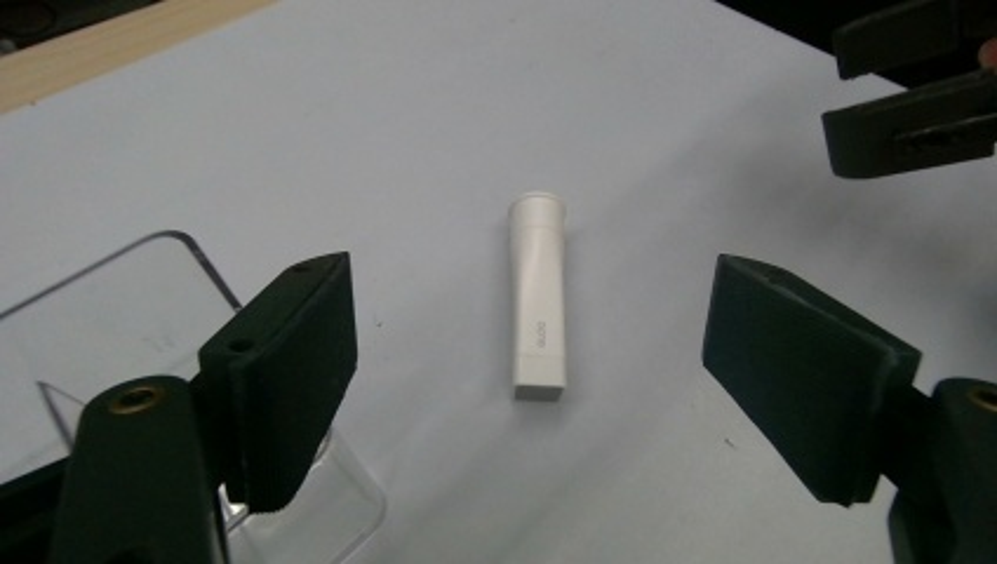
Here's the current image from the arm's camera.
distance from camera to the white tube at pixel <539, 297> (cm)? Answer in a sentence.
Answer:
I'd say 20.4 centimeters.
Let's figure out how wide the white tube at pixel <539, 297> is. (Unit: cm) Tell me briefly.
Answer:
The white tube at pixel <539, 297>: about 2.0 centimeters.
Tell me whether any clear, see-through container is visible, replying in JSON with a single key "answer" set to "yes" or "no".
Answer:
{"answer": "yes"}
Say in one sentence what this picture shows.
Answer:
The picture shows a dark two-fingered gripper open over a pale surface with a small white stick-like object lying on it, next to a clear plastic container.
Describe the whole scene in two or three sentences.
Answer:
A slim white object with a rounded far end and a squared near end lies on a pale grey surface, between two dark gripper fingers. A clear plastic container sits at the lower left, partly behind the left finger. More dark gripper-like parts reach in at the upper right, and a light wooden edge shows at the upper left.
